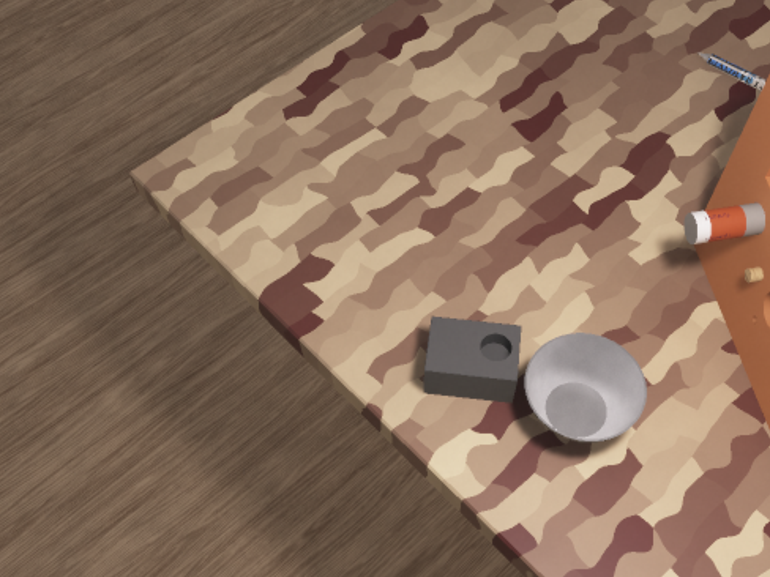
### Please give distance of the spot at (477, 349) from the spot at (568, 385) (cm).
7.8

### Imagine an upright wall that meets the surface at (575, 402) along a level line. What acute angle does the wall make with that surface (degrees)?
90

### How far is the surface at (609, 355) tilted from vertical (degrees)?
22

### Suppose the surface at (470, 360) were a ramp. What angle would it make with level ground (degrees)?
0

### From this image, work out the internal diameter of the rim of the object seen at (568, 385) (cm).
8.1

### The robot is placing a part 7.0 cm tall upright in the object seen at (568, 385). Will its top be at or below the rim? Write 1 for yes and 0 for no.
0

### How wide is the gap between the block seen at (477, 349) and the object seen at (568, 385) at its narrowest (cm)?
0.7

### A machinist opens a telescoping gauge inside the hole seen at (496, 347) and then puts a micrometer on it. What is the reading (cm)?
2.3

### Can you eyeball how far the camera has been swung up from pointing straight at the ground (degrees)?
33

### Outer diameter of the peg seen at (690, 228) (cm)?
2.2

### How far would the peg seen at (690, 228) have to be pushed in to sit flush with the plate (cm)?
4.8

